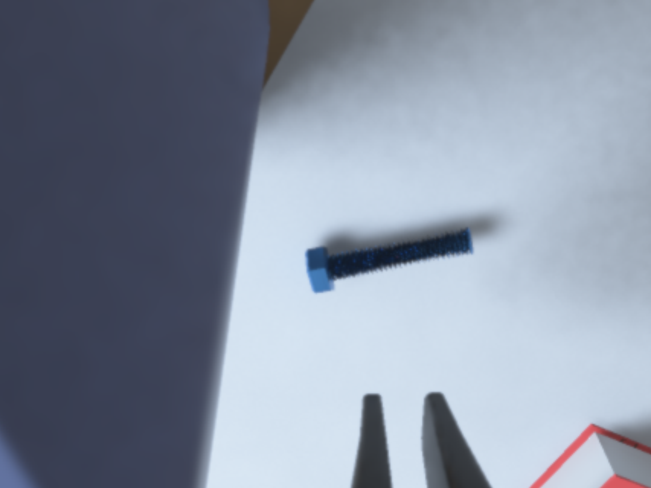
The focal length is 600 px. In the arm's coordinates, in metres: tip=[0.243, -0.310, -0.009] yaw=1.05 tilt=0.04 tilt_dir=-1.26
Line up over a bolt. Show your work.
Bolt: at (381, 258)
Going straight down, the gripper lands at: (391, 304)
Error right in the picture ≈ -0.002 m
Error up in the picture ≈ 0.016 m
Picture right, in the arm's axes = (cos(yaw), sin(yaw)) = (cos(1.05), sin(1.05)) = (0.498, 0.867)
Picture up, in the arm's axes = (-sin(yaw), cos(yaw)) = (-0.867, 0.498)
Move = error right × picture right + error up × picture up = -0.002 × (0.498, 0.867) + 0.016 × (-0.867, 0.498) = (-0.015, 0.006) m
Goal = tip + move = (0.243, -0.310) + (-0.015, 0.006) = (0.228, -0.304) m
Distance to move = √((-0.015)² + 0.006²) = 0.016 m
Lined up already (within 0.02 m)? 0.016 < 0.02, so yes
